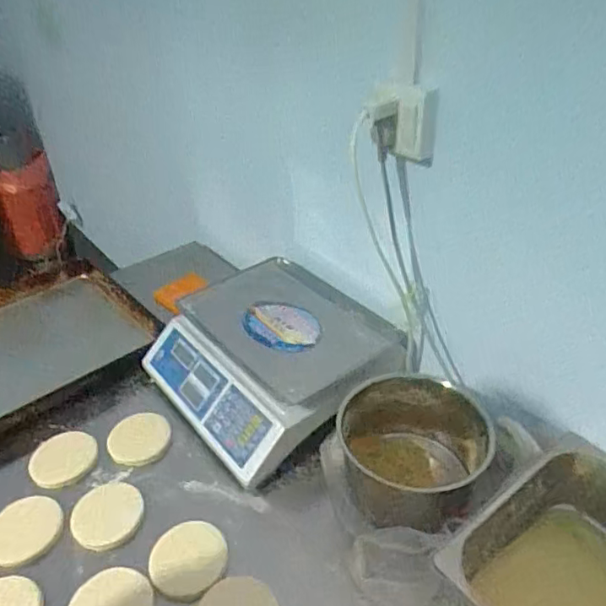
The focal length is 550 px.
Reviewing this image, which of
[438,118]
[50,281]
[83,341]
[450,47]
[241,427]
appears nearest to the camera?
[450,47]

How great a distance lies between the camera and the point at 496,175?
0.77m

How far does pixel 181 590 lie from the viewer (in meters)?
0.66

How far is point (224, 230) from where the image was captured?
1.27m

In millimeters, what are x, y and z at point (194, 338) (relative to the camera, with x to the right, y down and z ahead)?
(-182, 60, 928)

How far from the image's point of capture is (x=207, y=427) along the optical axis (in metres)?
0.84

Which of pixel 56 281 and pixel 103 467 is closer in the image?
pixel 103 467

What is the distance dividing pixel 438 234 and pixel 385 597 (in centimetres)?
51.2

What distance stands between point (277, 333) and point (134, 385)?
27.7 centimetres

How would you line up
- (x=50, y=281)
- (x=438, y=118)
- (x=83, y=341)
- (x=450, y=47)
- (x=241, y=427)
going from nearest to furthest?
(x=450, y=47) < (x=438, y=118) < (x=241, y=427) < (x=83, y=341) < (x=50, y=281)

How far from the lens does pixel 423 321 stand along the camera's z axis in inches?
33.11

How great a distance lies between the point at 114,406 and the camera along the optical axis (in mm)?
951

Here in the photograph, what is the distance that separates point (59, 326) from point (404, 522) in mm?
839

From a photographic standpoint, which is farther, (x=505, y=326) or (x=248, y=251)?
(x=248, y=251)

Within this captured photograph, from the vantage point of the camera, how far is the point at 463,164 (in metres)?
0.75

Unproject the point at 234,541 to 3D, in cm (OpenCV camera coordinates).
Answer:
(-9.1, 31.7, 73.4)

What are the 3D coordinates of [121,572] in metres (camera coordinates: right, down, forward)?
(-0.225, 0.334, 0.683)

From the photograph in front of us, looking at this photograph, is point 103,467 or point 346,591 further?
point 103,467

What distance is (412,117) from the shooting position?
634 millimetres

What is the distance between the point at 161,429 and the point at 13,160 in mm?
2172

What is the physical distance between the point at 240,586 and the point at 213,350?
0.35 metres

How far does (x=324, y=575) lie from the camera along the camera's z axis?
0.68m

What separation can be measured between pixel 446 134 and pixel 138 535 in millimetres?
651
